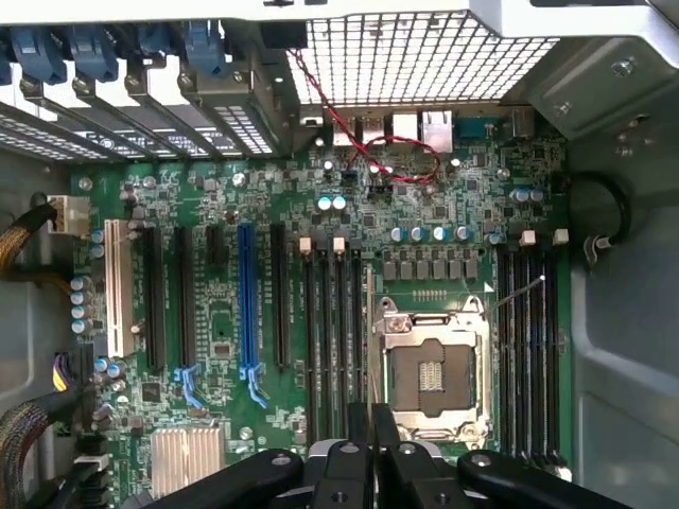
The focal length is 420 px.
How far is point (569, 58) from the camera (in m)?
0.172
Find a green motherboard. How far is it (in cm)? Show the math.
Location: (420, 249)
Opposite edges: (80, 337), (567, 301)
Span in the image = sqrt((567 - 80)^2 + (337 - 301)^2) = 488 px
Actual span ≈ 31.9 cm
Distance = focal length * actual span / span in the image = 420 * 31.9 / 488 = 27.5 cm
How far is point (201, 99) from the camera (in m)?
0.167
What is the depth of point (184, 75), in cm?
15.8
